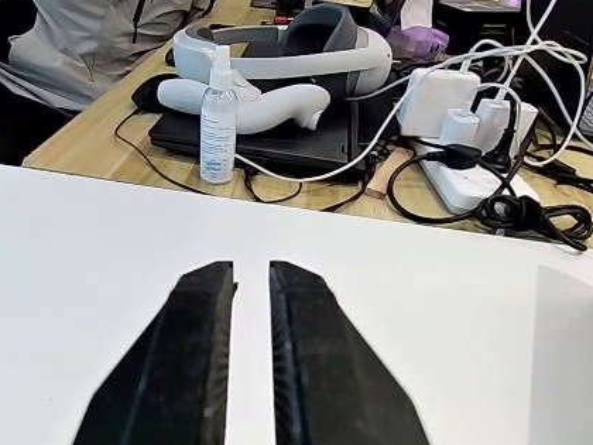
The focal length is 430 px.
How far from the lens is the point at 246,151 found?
499 mm

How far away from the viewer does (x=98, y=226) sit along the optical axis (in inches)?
14.86

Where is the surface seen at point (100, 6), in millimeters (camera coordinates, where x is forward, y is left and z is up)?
(895, 405, 444)

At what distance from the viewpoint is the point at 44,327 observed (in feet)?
0.917

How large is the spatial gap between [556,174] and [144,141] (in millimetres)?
524

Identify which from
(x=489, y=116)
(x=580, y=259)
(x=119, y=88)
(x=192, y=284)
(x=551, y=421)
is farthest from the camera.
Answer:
(x=119, y=88)

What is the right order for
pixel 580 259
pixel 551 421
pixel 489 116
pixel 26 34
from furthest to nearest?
pixel 26 34 > pixel 489 116 > pixel 580 259 > pixel 551 421

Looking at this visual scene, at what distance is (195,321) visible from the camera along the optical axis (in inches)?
2.68

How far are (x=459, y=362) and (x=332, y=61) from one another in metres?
0.403

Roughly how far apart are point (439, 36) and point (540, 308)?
753 millimetres

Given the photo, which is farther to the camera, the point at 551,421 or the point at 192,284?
the point at 551,421

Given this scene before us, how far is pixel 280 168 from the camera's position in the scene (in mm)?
501

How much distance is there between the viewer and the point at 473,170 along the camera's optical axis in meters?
0.515

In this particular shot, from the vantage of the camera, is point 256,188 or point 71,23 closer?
point 256,188

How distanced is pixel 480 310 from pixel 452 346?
0.178 feet

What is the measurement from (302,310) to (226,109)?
39.2cm

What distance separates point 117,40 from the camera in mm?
942

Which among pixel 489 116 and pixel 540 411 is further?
pixel 489 116

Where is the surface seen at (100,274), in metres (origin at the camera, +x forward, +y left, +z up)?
(0.328, 0.157, -0.042)

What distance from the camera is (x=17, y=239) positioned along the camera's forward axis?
34.7 centimetres

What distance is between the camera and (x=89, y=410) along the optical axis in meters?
0.055

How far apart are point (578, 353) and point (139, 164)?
1.479 ft

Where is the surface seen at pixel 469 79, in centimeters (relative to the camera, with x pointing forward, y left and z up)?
(53.5, -19.7, 16.2)
